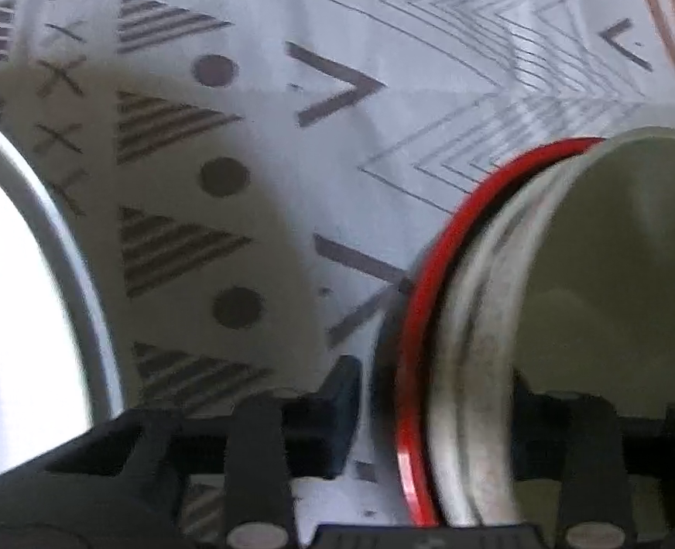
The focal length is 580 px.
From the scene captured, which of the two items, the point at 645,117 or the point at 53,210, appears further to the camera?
the point at 645,117

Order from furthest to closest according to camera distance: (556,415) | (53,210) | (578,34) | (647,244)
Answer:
(578,34), (647,244), (53,210), (556,415)

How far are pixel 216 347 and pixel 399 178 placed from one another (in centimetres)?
9.6

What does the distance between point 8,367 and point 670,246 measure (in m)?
0.226

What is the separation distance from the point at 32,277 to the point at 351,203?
0.117 metres

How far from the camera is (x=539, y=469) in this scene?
104 mm

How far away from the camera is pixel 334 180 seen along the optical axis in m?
0.215

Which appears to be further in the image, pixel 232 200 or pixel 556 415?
pixel 232 200

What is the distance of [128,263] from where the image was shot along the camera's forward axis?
0.186m

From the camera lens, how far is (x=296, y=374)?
0.198 m

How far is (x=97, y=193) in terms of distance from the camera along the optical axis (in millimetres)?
186

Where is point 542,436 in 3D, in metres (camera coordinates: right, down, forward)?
(0.038, 0.031, 0.102)

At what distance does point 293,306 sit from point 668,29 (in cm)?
31.1

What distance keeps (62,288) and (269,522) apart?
10.1 centimetres

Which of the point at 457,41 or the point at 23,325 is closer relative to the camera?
the point at 23,325

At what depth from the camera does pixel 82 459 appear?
0.085 meters

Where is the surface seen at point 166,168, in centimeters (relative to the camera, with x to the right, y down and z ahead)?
(-6.1, -3.6, 19.5)

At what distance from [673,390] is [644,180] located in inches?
3.43

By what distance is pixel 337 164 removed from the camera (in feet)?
0.709

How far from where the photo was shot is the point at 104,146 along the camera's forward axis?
189mm

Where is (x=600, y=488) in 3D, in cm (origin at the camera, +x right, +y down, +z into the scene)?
(3.5, 3.0, 7.0)

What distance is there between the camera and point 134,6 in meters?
0.201

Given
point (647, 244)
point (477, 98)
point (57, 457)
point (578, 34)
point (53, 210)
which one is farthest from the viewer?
point (578, 34)
